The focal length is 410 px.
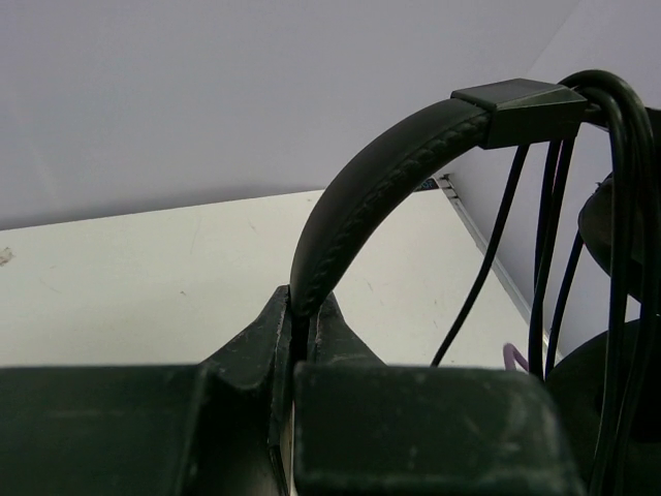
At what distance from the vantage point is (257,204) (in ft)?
2.522

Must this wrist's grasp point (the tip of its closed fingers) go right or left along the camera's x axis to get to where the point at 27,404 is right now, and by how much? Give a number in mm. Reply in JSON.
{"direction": "left", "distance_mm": 19}

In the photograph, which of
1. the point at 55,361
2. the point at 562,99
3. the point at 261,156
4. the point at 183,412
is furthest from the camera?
the point at 261,156

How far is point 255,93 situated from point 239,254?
0.864 feet

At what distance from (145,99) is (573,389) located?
570 millimetres

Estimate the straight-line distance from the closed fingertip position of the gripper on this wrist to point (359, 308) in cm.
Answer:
56.0

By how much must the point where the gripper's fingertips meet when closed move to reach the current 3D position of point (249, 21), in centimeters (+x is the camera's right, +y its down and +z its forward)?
(-8.6, -30.3, 35.0)

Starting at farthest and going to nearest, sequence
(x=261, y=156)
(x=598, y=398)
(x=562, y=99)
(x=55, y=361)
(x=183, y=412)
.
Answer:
(x=261, y=156), (x=55, y=361), (x=598, y=398), (x=562, y=99), (x=183, y=412)

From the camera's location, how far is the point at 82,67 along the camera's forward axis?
47.6cm

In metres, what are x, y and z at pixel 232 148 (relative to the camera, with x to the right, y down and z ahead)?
(-0.148, -0.170, 0.665)

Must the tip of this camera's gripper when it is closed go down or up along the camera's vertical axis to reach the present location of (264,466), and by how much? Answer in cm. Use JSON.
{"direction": "down", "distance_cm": 2.1}

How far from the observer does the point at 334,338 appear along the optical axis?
9.6 centimetres

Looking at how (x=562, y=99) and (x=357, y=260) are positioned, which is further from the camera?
(x=357, y=260)

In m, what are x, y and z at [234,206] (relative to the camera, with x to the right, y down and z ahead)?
(-0.163, -0.085, 0.753)

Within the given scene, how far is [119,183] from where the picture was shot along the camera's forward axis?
642 mm

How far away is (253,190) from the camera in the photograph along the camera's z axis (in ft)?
2.520

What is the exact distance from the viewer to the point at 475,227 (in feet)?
2.959

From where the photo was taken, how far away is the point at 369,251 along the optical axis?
2.531ft

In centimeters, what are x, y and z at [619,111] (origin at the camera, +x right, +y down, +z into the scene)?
(7.3, -3.5, 9.9)

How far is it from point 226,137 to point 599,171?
614 mm

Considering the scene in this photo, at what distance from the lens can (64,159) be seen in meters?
0.571

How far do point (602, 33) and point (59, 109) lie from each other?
797mm

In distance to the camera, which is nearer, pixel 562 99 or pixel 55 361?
pixel 562 99

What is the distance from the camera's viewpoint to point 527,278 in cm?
82.5

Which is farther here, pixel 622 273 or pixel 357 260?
pixel 357 260

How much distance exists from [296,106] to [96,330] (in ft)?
1.466

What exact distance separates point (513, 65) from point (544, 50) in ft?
0.184
